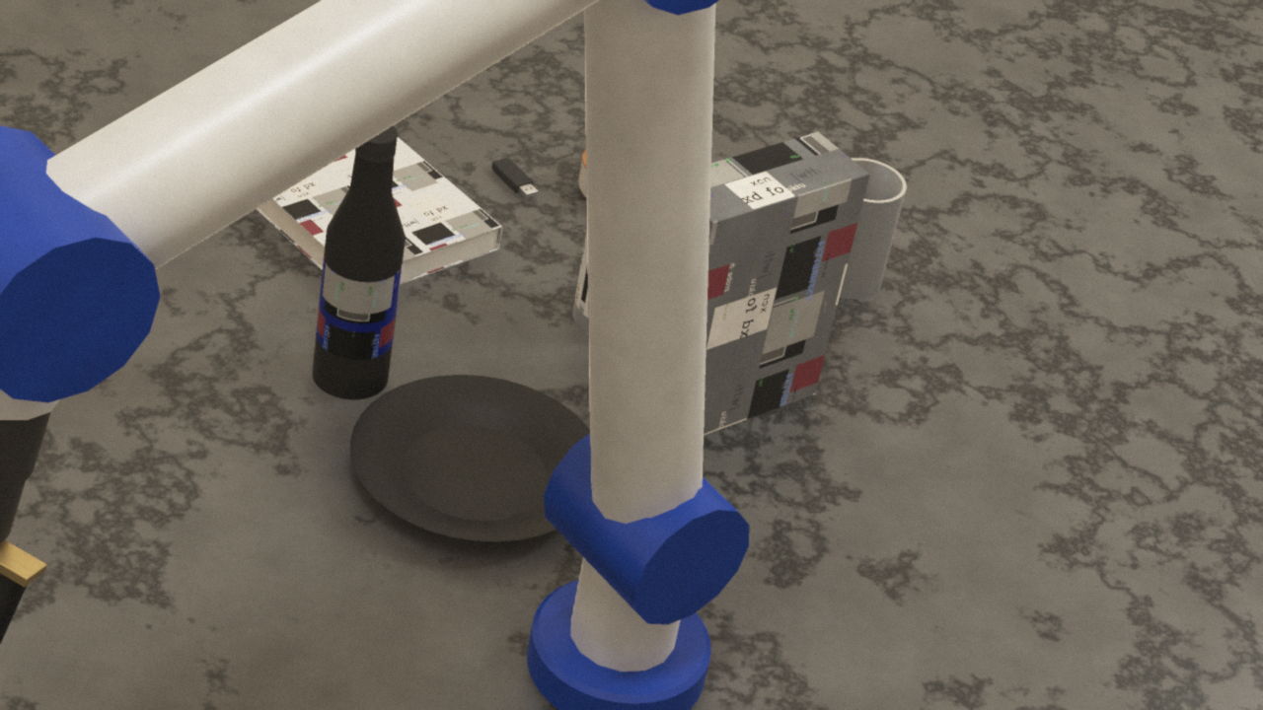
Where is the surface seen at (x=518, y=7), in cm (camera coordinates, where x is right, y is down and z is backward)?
(-5.9, -18.1, -138.6)

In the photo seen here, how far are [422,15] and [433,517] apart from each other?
2.215ft

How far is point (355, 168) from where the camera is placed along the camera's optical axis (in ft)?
6.47

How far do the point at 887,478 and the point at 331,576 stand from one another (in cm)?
46.1

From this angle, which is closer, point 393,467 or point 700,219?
point 700,219

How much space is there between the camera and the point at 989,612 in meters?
2.00

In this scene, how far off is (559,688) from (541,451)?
27.3 cm

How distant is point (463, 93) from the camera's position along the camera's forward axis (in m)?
2.45

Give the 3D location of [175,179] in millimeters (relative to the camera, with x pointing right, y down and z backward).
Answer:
(-226, -87, -1318)

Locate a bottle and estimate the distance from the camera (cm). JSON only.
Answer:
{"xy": [361, 278], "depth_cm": 200.7}

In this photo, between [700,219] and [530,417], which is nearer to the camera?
[700,219]

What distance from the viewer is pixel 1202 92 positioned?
8.718 ft

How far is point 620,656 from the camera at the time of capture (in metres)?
1.83

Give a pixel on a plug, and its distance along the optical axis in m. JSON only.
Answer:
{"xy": [514, 177], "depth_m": 2.339}

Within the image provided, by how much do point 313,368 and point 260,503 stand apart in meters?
0.16

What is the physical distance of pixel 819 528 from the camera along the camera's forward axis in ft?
6.70

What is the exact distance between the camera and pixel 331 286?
2022 mm

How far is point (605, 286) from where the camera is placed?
63.62 inches

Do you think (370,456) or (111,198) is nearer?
(111,198)
